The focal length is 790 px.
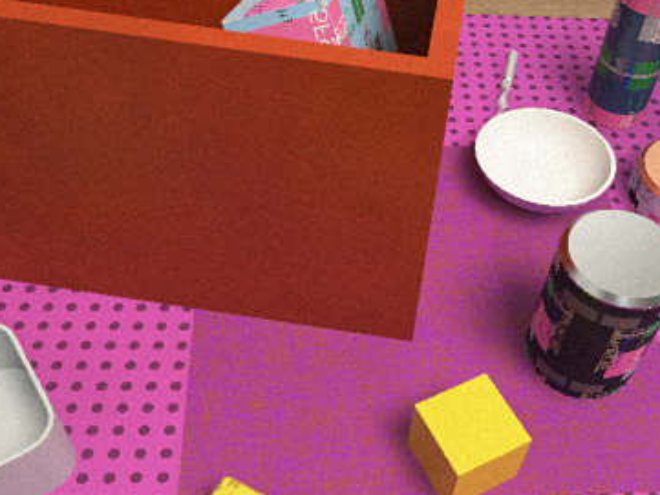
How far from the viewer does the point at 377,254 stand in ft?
1.554

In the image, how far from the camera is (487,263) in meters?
0.581

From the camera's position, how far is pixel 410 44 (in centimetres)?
65.0

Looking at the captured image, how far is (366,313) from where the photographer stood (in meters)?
0.521

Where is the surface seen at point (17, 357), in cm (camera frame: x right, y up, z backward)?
(-19.4, -6.9, -50.7)

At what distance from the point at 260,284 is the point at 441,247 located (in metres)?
0.150

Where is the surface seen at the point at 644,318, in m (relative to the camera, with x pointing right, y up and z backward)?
(0.176, -0.040, -0.433)

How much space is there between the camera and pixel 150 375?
20.48 inches

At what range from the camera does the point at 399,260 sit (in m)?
0.474

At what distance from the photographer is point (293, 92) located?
0.393 meters

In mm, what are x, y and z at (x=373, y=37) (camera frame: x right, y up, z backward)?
(30, 142, -542)

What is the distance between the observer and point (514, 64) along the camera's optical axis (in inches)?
28.45

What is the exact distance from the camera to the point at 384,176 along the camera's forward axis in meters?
0.424
